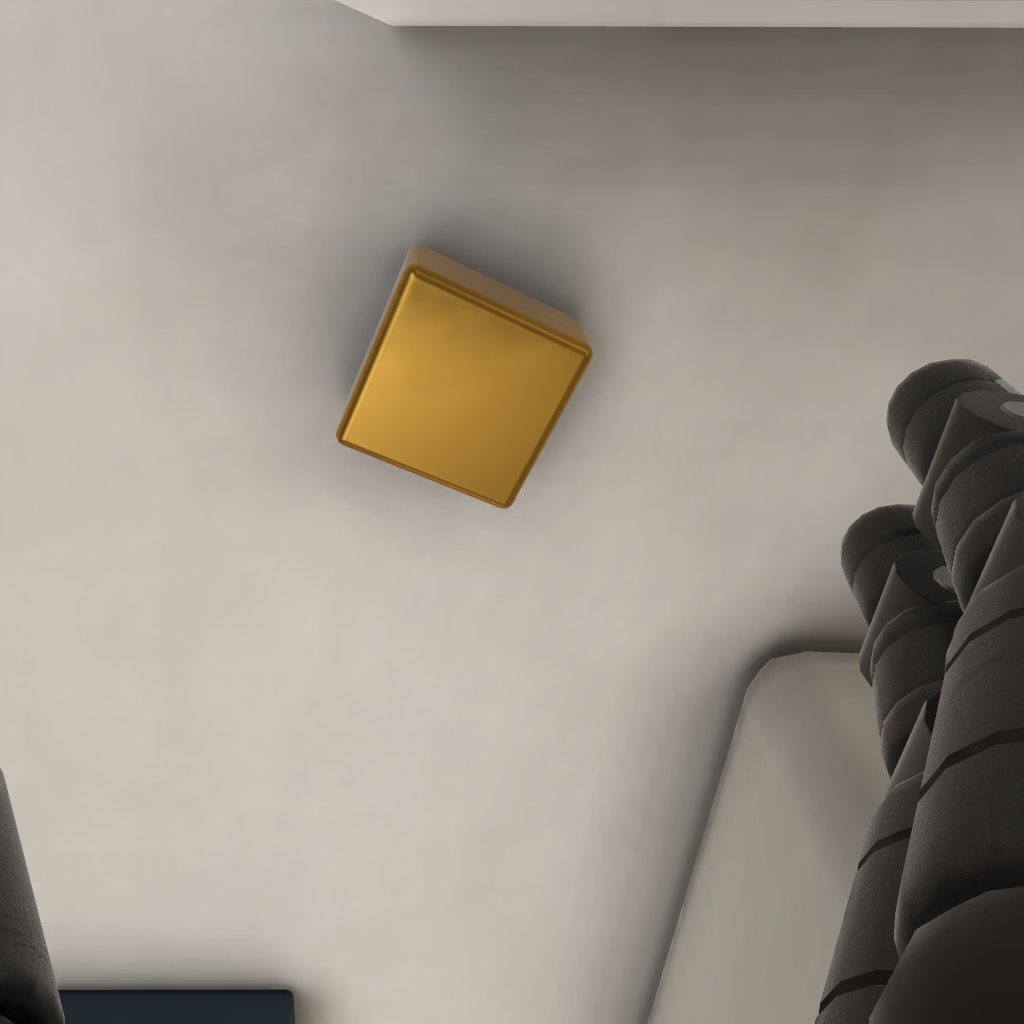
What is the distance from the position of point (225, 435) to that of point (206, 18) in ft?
0.348

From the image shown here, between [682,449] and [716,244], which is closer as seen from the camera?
[716,244]

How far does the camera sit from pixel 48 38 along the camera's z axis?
0.193 metres

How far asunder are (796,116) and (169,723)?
0.276 metres

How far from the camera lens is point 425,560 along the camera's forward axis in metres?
0.268

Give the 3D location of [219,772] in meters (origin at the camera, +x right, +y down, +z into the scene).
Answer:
(-0.109, 0.097, 0.308)

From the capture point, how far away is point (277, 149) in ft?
0.680

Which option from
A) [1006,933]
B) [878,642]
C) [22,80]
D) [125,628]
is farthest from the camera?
[125,628]

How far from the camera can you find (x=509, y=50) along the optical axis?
20.0cm

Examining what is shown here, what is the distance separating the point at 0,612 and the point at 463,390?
0.576 feet

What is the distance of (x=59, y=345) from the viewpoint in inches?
8.97

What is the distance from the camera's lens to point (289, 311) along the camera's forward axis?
0.744ft

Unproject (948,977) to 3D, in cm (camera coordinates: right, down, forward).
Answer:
(2.5, 2.7, 4.7)

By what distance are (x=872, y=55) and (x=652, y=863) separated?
0.298 meters

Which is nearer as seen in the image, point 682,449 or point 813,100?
point 813,100

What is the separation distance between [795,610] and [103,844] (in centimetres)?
27.7

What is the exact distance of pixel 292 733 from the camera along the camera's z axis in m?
0.301

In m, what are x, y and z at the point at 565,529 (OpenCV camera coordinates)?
(0.017, 0.006, 0.266)

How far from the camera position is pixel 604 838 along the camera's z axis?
1.107ft

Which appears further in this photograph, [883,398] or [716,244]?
[883,398]

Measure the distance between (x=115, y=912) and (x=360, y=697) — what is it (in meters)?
0.156

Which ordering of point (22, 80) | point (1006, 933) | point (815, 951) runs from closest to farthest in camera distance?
point (1006, 933) → point (22, 80) → point (815, 951)

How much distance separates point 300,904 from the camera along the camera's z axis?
1.137 ft
